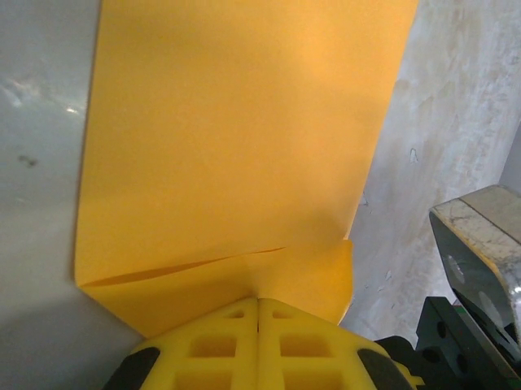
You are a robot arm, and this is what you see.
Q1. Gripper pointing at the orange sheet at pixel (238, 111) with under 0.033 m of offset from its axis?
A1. No

